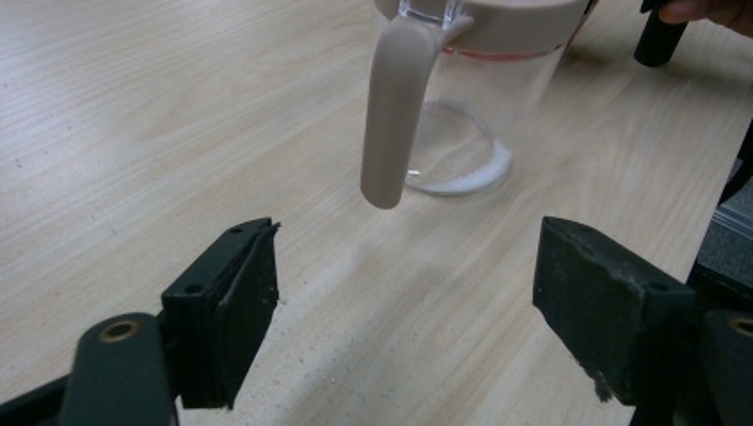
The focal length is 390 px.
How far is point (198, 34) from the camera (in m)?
0.262
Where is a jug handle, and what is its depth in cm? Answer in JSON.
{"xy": [414, 39], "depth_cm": 10.8}
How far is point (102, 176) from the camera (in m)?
0.180
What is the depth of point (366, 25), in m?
0.287
